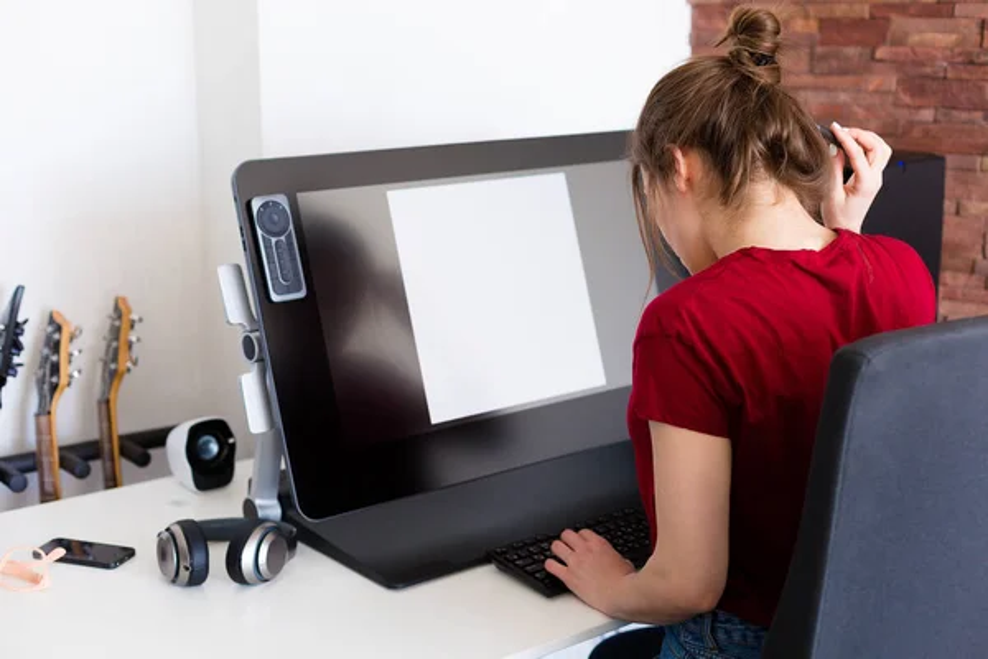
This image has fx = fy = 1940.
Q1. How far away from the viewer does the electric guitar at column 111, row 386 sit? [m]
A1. About 2.95 m.

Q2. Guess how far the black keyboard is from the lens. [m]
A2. About 2.48 m.

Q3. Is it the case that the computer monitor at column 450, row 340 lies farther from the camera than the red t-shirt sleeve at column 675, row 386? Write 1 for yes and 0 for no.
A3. 1

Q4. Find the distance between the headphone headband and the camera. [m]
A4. About 2.50 m.

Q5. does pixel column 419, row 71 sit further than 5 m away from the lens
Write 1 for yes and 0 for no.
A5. 0

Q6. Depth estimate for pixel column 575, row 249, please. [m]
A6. About 2.82 m.

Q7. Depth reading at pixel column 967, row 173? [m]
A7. About 3.33 m.

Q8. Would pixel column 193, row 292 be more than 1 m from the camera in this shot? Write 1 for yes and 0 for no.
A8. 1

